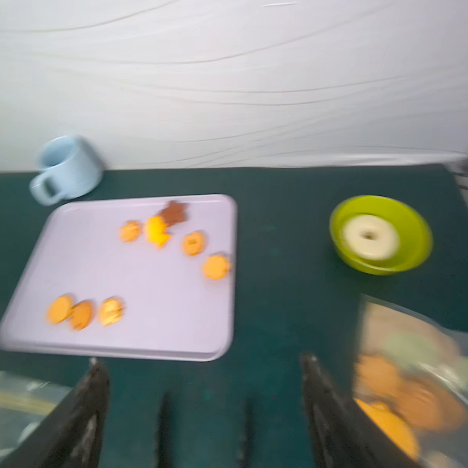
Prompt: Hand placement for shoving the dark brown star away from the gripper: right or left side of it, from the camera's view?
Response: right

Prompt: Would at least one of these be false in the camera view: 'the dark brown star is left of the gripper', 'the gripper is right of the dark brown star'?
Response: no

